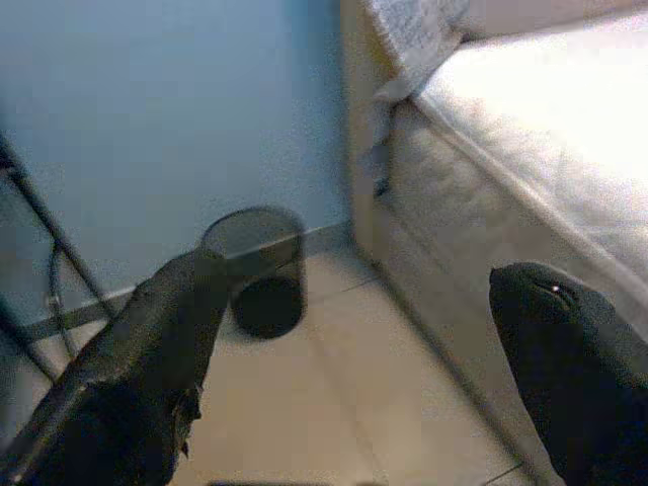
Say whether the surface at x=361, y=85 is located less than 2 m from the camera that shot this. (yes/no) yes
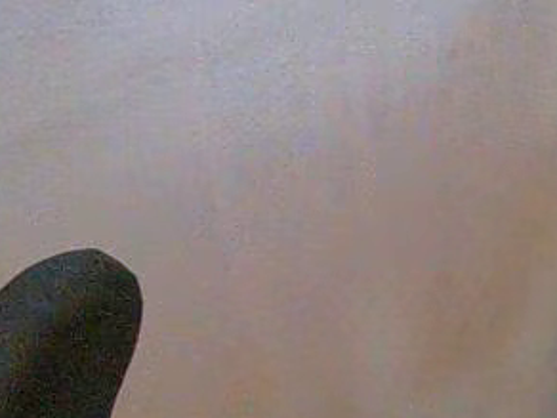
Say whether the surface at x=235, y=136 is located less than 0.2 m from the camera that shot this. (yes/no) no
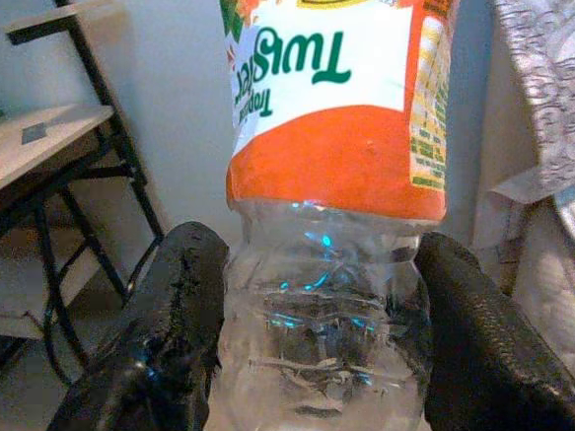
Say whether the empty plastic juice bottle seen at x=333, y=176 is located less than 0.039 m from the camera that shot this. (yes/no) no
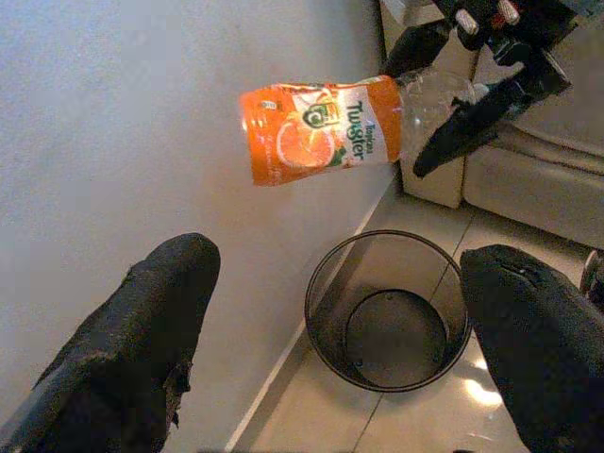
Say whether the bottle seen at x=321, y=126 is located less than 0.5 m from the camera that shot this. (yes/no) yes
